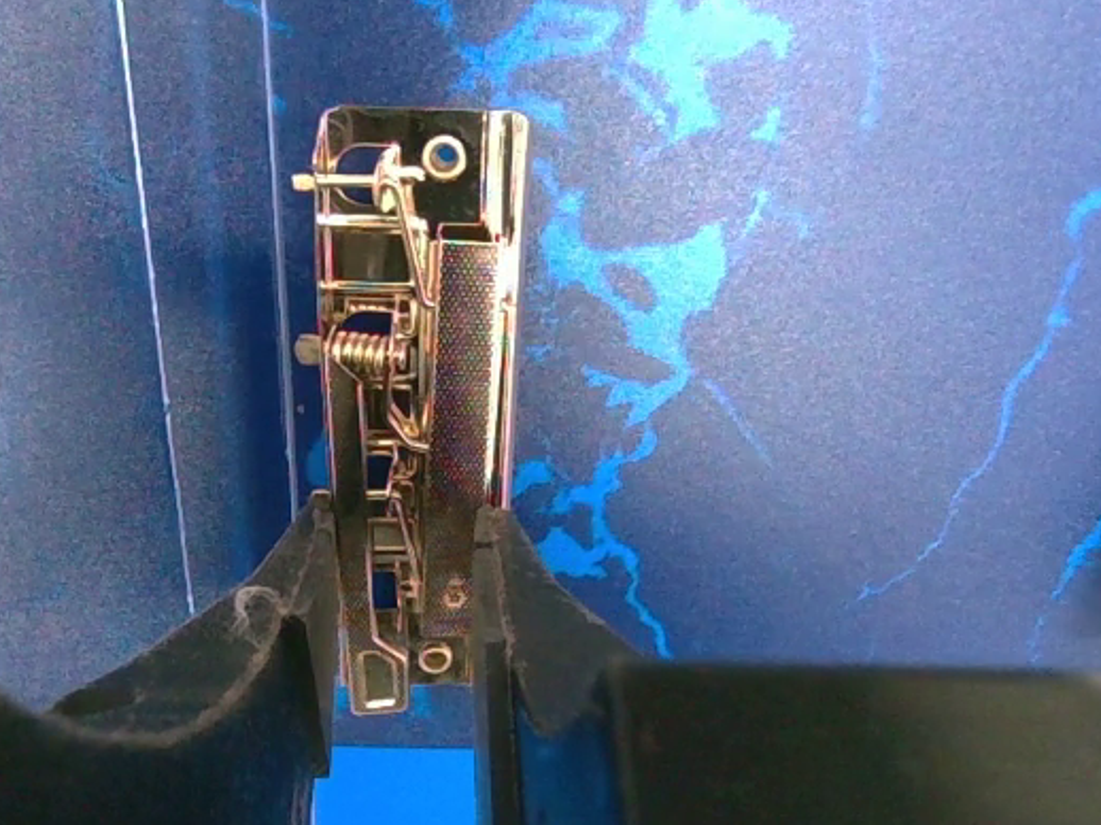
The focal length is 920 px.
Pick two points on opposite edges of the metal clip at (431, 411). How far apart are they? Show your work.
Real span ≈ 2.7 cm
Endpoints: (327, 409), (512, 413)
Span in the image = √((512 − 327)² + (413 − 409)²) = 185 px
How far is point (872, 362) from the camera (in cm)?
14.1
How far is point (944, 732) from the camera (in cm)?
3.2
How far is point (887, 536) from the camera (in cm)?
15.5
